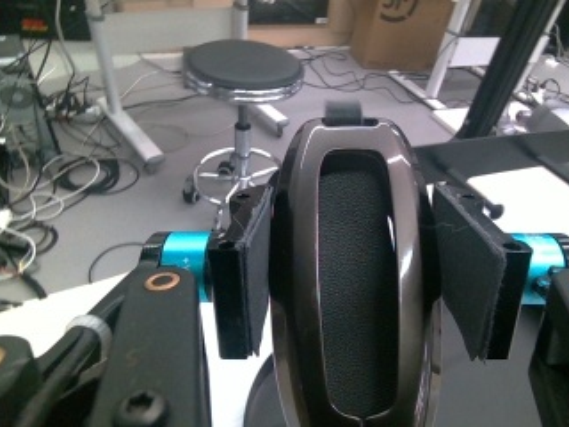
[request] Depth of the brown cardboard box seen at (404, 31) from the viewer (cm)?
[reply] 238.5cm
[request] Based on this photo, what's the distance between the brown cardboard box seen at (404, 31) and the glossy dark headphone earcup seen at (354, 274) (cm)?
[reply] 268.2cm
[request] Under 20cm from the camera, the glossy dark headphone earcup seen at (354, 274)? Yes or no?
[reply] yes
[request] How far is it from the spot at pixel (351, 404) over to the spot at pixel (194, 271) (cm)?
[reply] 4.7cm
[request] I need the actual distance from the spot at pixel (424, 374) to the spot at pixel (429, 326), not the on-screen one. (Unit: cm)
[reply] 1.1cm
